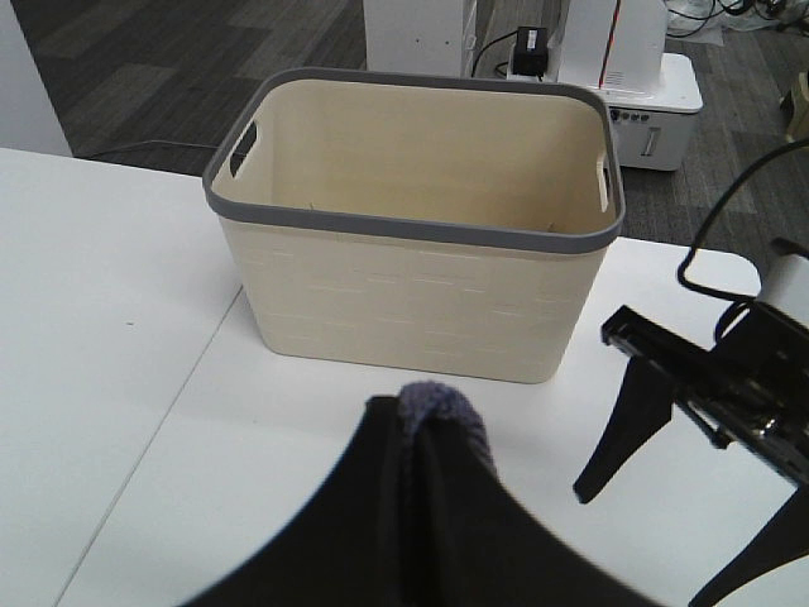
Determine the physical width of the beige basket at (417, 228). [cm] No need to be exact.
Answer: ~33 cm.
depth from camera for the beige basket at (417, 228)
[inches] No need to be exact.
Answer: ~20 in.
